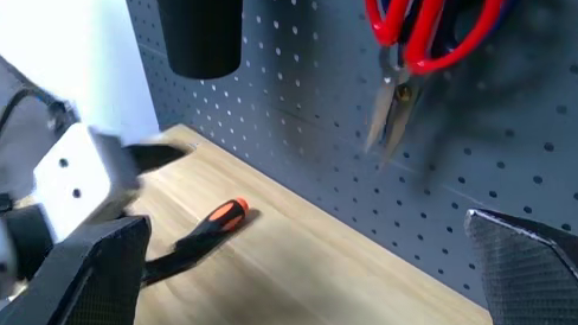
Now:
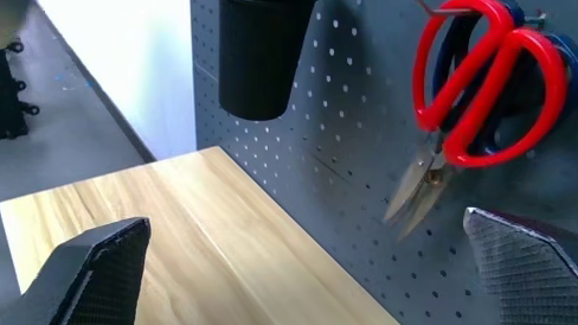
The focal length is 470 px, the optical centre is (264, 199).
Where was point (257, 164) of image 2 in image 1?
[224, 132]
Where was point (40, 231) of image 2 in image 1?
hidden
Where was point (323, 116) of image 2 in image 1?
[279, 65]
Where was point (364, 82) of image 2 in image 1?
[312, 19]
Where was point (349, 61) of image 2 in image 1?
[294, 0]
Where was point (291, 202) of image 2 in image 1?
[266, 161]
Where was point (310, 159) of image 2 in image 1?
[275, 113]
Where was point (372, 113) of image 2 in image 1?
[326, 48]
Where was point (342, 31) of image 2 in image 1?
out of view
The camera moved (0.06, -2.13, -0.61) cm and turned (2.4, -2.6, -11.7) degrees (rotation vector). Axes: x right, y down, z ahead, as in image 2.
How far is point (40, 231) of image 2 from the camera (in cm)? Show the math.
Same point in image 1: hidden, so can't triangulate
Depth ≈ 53.2 cm
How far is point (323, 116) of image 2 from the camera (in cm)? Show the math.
Same point in image 1: (279, 65)
Lens distortion: small
Corrected for the turn = (279, 65) rotated by (-2.4, 2.6, 11.7) degrees = (325, 93)
Shift in y = 93 - 116 = -23 px
Pixels from centre = 93 - 199 = -106 px
Depth = (focal length · move down - pixels from centre · move ahead) / shift = (470 · (-2.13) - (-106) · (-0.61)) / (-23) = (-1001.1 - 64.66) / (-23) = -1065.76 / (-23) = 46.3 cm
